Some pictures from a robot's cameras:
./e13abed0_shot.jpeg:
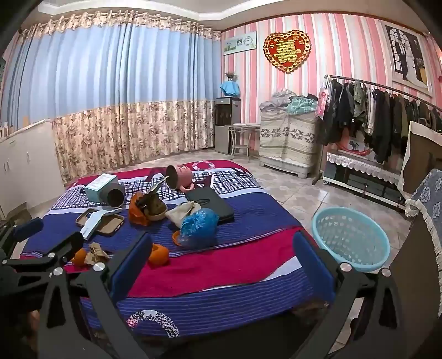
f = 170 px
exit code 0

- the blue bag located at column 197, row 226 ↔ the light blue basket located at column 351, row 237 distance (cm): 49.0
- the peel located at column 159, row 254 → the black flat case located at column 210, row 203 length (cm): 20.2
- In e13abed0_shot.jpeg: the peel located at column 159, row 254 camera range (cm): 25.6
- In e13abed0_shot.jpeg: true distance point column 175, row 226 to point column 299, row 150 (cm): 195.3
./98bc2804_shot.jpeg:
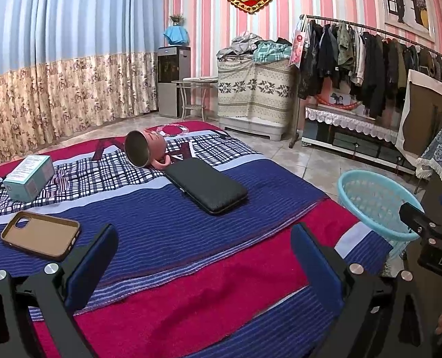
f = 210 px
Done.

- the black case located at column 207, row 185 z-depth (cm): 35.5
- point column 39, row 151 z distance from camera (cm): 164.3
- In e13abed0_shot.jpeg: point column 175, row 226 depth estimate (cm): 36.5
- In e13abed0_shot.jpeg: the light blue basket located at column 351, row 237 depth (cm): 41.3
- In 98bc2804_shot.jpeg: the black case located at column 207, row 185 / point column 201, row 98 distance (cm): 257.2
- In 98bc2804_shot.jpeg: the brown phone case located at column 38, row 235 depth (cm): 22.0
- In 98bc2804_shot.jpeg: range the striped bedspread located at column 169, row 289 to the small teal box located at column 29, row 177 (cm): 32.7
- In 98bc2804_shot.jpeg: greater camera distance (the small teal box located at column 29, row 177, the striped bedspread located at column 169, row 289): small teal box
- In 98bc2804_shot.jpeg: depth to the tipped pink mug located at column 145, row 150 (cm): 39.6
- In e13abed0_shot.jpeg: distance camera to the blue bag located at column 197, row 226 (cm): 29.1
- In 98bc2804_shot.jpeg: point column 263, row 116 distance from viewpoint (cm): 206.4
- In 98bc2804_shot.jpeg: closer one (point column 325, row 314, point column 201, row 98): point column 325, row 314
